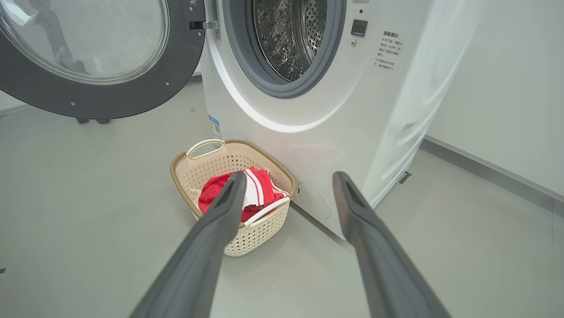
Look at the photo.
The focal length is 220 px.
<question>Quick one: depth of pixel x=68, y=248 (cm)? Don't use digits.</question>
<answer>Forty-seven centimetres</answer>
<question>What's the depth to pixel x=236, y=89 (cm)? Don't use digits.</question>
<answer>Sixty centimetres</answer>
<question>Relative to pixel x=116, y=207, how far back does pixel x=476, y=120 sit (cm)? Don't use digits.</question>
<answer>Fourteen centimetres</answer>
